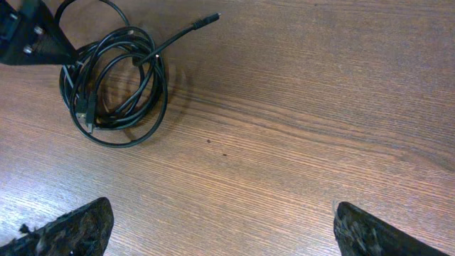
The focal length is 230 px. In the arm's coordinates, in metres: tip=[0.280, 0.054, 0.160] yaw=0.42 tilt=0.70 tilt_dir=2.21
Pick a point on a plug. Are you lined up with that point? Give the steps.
Plug: pixel (209, 20)
Where the gripper would land if it went straight down: (253, 195)
Error right in the picture ≈ -0.049 m
Error up in the picture ≈ 0.218 m
Picture right, in the arm's axes = (cos(yaw), sin(yaw)) = (cos(0.42), sin(0.42)) = (0.913, 0.408)
Picture up, in the arm's axes = (-sin(yaw), cos(yaw)) = (-0.408, 0.913)
Move = error right * picture right + error up * picture up = -0.049 * (0.913, 0.408) + 0.218 * (-0.408, 0.913) = (-0.134, 0.179) m
New position = tip + move = (0.280, 0.054) + (-0.134, 0.179) = (0.146, 0.233) m
Length of the move = sqrt((-0.134)^2 + 0.179^2) = 0.224 m
Lined up (within 0.02 m)? 0.224 >= 0.02, so no
